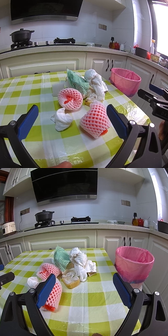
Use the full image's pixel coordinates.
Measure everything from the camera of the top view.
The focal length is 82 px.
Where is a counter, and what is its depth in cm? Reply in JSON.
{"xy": [46, 48], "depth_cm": 52.7}
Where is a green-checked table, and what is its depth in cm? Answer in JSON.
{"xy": [10, 101], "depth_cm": 30.3}
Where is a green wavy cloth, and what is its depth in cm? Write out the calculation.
Location: (76, 81)
Edges: (67, 74), (87, 90)
Size in pixels = sqrt((87 - 67)^2 + (90 - 74)^2) = 26 px
Physical size ≈ 11.0 cm
Distance from the camera = focal length * physical size / size in pixels = 82 * 11.0 / 26 = 34.7 cm
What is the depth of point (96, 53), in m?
0.696
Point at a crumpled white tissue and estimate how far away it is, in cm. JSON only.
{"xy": [62, 119], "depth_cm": 20.8}
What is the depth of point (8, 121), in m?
0.207
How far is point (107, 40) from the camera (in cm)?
126.7
